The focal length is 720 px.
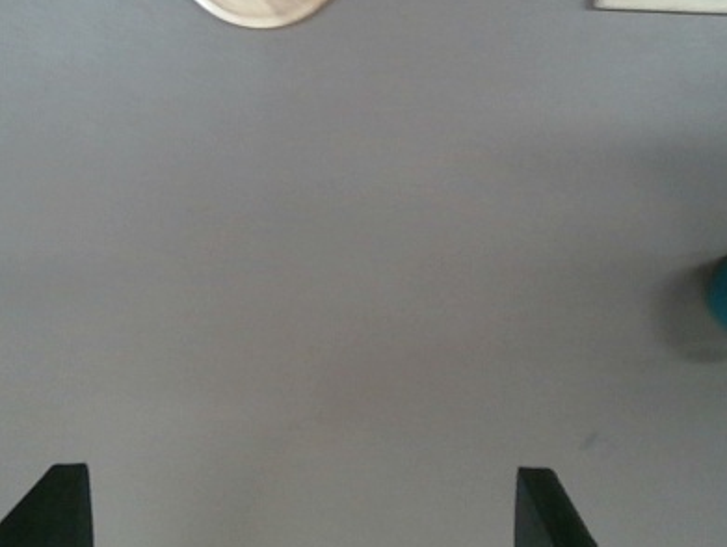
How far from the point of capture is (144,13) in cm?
54.0

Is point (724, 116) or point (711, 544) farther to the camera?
point (711, 544)

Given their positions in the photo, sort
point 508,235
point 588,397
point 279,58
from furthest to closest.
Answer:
1. point 588,397
2. point 508,235
3. point 279,58

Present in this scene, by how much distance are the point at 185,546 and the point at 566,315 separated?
1.312ft

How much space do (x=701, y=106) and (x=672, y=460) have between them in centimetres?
30.6

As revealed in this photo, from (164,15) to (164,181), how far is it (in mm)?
129

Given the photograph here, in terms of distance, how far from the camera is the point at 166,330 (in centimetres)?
61.0

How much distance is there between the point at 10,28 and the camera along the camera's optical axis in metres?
0.543

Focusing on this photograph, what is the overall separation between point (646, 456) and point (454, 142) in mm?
326

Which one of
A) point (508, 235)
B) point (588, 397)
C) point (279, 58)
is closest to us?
point (279, 58)

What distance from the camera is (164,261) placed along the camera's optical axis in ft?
1.949

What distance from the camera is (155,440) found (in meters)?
0.638

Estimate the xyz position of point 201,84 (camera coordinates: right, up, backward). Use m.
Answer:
(-0.127, 0.148, -0.555)

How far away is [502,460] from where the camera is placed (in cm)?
64.4

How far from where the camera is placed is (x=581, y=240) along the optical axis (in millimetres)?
591

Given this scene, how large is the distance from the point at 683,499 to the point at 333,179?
42.2 centimetres

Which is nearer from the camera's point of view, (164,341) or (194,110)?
(194,110)

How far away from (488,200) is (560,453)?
236mm

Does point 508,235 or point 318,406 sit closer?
point 508,235

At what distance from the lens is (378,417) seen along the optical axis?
0.633 m

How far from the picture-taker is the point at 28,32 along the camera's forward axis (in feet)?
1.782

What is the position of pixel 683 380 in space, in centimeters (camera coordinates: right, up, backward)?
(27.3, -9.1, -62.5)

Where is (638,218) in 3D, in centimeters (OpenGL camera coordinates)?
(22.3, 4.5, -58.7)
